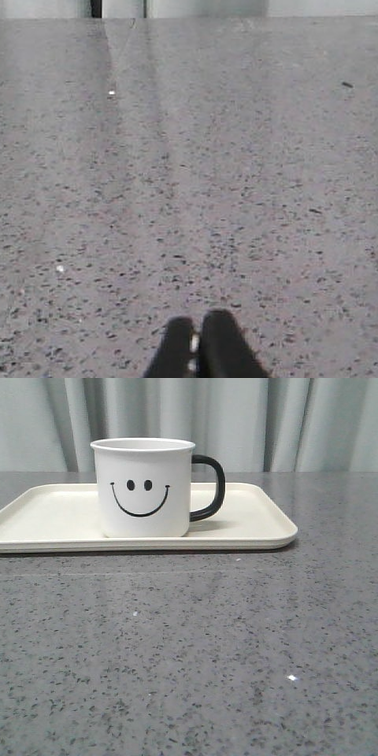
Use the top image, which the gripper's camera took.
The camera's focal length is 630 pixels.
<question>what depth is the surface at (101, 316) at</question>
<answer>0.231m</answer>
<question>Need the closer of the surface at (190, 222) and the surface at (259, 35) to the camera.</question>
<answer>The surface at (190, 222)</answer>
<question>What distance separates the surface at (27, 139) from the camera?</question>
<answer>0.366m</answer>
